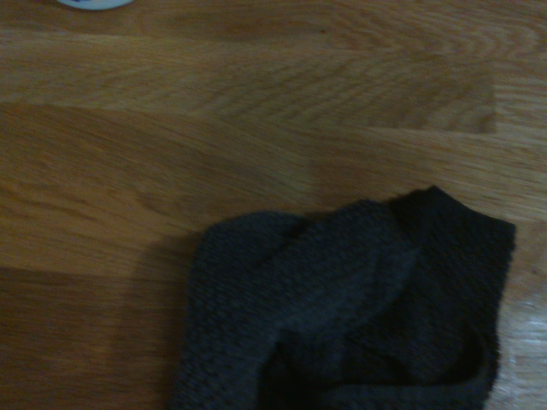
What's the distance between the surface at (24, 300) and the surface at (139, 294), in cm? Just the number.
6.7

how far away is the surface at (195, 184) from the camera in this shot
Answer in cm. Just the number.
31.5

Please estimate how far the surface at (28, 236) lies from the surface at (195, 184). Answer in cm. Just the number.
10.3

Which is the more faraway one, the surface at (442, 90) or the surface at (429, 330)?
surface at (442, 90)

Say whether the surface at (139, 294) is located less than 10 centimeters from the camera that shot this. Reply YES or NO.
NO

